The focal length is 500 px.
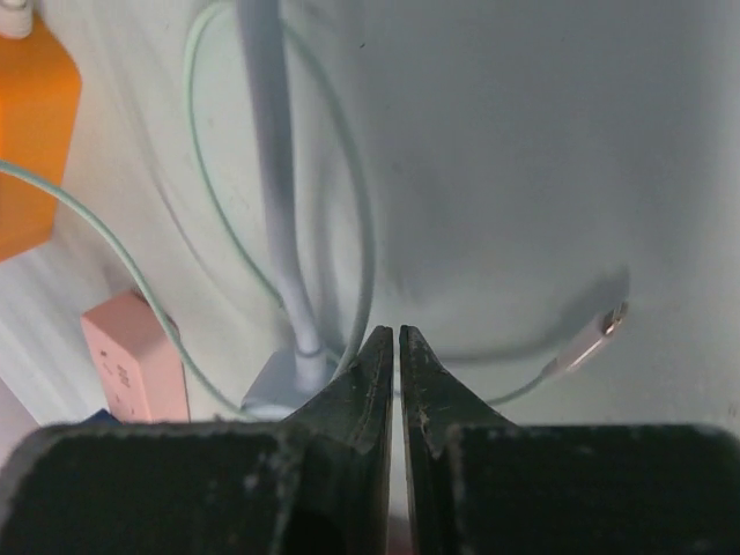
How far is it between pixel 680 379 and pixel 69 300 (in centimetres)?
35.6

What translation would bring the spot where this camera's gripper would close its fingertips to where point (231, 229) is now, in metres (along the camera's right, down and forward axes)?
(-0.060, -0.036, 0.041)

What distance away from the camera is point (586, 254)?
0.370 feet

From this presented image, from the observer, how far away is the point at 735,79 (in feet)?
0.27

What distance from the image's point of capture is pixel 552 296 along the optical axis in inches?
4.88

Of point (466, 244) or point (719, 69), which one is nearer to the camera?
point (719, 69)

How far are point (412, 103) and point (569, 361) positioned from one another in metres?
0.08

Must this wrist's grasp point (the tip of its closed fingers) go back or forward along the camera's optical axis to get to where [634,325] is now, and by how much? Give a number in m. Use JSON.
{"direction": "back", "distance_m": 0.035}

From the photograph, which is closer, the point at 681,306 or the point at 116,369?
the point at 681,306

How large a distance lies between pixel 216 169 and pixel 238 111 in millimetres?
28

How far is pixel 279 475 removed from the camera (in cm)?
3.2

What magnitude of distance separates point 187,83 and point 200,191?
0.136ft

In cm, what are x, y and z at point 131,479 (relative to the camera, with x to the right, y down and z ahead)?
(-1.5, 1.3, 3.3)

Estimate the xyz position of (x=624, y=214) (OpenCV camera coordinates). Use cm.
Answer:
(5.5, -1.4, 10.3)

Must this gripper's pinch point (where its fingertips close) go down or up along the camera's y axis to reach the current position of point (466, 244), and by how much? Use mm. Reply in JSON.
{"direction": "up", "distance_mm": 26}

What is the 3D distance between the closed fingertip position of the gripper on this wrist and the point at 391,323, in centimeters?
1.6

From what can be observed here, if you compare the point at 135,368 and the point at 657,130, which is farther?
the point at 135,368

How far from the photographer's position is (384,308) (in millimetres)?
163

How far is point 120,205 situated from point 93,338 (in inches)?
3.11

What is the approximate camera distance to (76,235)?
10.94 inches

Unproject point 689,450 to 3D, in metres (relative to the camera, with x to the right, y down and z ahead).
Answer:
(0.021, 0.012, 0.032)

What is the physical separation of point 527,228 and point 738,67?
0.05m

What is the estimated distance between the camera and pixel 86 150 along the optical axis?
224 millimetres

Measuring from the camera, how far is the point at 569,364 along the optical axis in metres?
0.13

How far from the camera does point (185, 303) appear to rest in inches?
9.63

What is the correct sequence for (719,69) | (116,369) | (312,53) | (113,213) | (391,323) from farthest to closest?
(116,369) > (113,213) > (391,323) > (312,53) > (719,69)

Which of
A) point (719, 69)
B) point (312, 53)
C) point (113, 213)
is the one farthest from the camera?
point (113, 213)
